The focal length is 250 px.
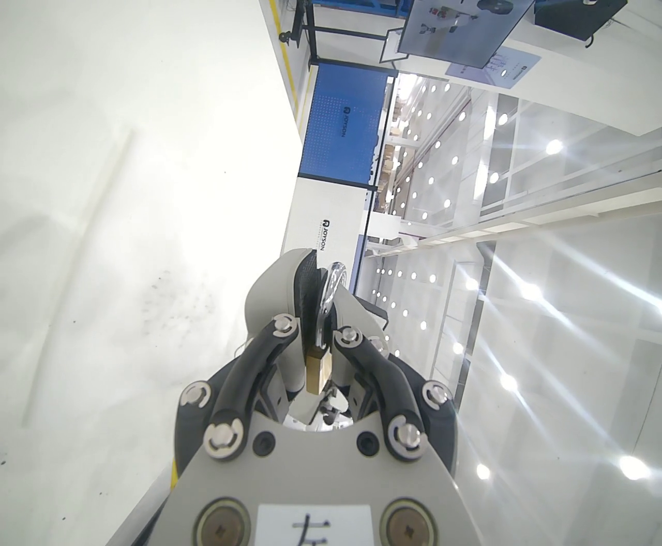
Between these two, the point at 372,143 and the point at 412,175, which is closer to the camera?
the point at 372,143

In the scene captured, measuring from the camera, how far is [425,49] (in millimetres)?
1931

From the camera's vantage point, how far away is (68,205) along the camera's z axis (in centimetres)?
12.8

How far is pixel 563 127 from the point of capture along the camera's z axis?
2551mm

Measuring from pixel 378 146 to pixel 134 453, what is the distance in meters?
3.267

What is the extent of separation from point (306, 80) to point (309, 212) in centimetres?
163.0

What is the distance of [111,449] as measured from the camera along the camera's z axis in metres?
0.203

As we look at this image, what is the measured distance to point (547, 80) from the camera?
193.2 cm

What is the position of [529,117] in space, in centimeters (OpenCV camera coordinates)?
(271.1, -204.3, 300.4)

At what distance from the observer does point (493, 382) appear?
3294mm

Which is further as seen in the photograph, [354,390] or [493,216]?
[493,216]

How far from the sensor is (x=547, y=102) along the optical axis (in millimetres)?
2160

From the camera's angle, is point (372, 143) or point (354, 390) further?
point (372, 143)

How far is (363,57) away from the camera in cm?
277.0

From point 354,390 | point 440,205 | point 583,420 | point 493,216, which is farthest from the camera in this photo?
point 440,205

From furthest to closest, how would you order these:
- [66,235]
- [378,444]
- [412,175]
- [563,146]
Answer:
[412,175], [563,146], [66,235], [378,444]

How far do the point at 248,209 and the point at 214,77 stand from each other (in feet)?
0.606

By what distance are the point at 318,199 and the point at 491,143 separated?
2.946m

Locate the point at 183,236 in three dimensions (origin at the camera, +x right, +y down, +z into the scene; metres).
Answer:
(-0.138, -0.038, 0.242)

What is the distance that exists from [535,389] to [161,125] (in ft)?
12.693

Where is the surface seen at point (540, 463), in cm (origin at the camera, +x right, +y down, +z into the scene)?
(235.8, 203.8, 241.6)

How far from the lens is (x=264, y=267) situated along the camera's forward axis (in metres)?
0.571

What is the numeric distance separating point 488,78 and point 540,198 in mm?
1532
